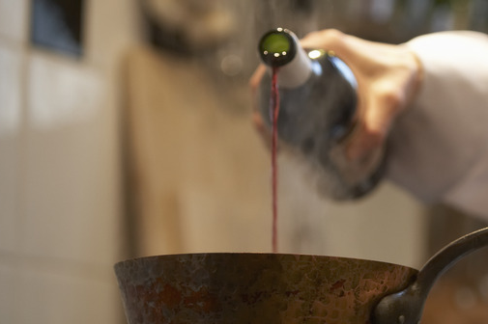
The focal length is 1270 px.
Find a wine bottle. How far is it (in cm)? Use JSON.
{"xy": [316, 113], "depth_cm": 99.9}
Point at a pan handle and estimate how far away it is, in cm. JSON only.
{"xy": [415, 294], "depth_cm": 78.2}
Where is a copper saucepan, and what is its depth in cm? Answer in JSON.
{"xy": [279, 317], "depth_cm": 76.3}
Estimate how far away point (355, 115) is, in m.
1.034
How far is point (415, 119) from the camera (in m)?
1.173
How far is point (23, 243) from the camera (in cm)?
121.7
